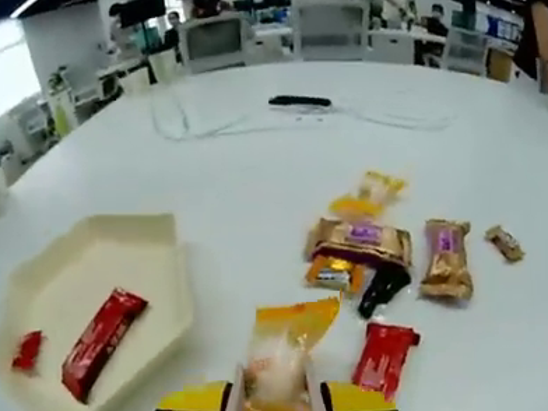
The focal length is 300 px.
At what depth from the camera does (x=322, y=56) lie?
1628mm

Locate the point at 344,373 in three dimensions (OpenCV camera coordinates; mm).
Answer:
(43, 101, 154)

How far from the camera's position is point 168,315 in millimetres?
197

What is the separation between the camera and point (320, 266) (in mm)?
214

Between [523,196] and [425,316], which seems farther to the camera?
[523,196]

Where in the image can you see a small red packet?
(25, 351)

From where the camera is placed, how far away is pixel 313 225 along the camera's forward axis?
0.866ft

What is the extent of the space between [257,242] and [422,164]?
0.756ft

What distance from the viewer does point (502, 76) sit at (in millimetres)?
2326

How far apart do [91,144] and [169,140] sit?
25.4 cm

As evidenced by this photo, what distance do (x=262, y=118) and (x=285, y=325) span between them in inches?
16.51

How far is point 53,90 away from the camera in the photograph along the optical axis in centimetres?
290.8

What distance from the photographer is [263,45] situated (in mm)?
2320

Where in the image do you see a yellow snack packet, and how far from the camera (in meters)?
[280,354], 0.117 meters

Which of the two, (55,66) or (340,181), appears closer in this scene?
(340,181)

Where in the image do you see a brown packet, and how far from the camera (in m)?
(357, 238), 0.220 m

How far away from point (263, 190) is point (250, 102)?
0.328 meters

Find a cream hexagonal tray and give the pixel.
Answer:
[106,260]

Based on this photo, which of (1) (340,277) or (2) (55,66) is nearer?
(1) (340,277)

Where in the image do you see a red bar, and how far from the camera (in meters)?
[104, 323], 0.179 meters

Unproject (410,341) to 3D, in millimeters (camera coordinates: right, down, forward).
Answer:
(83, 80, 151)

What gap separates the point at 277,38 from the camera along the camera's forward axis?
2307 mm
